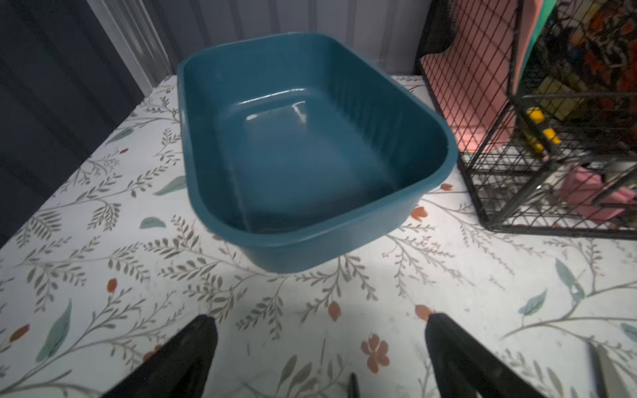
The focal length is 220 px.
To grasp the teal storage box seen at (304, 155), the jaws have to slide left.
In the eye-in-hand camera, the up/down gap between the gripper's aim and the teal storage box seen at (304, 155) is 21 mm up.
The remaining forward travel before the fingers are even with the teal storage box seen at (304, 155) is 160 mm.
